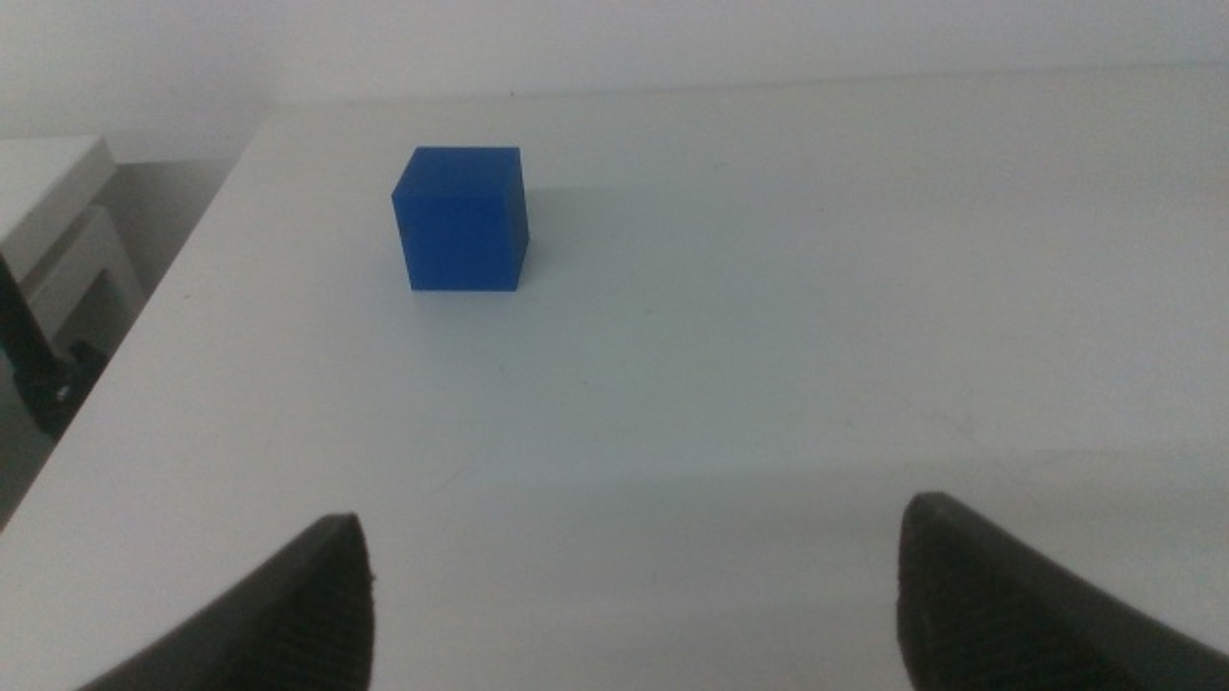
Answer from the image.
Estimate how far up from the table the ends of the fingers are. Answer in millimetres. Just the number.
121

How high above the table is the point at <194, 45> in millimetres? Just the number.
44

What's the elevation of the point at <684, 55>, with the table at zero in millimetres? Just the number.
23

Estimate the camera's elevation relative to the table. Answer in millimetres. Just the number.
217

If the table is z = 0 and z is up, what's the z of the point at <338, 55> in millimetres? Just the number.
34

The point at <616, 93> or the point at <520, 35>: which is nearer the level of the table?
point at <616, 93>

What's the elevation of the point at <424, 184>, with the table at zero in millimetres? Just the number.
53

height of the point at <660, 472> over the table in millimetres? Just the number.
0

